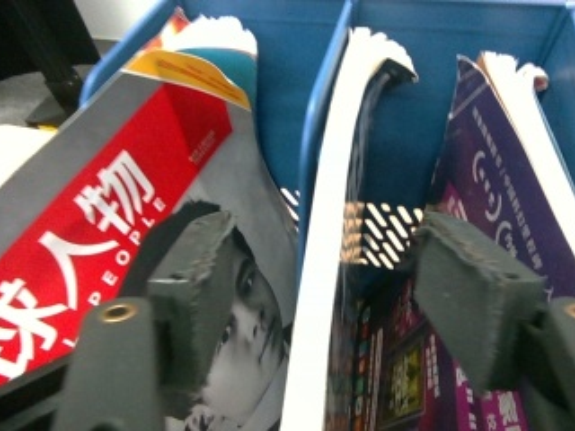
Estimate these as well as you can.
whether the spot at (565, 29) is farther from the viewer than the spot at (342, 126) yep
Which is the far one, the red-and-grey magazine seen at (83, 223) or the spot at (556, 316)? the red-and-grey magazine seen at (83, 223)
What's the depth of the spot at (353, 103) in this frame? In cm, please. 12.5 centimetres
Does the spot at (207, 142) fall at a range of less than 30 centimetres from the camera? yep
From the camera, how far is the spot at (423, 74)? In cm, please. 17.9 centimetres
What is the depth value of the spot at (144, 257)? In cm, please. 17.4 centimetres
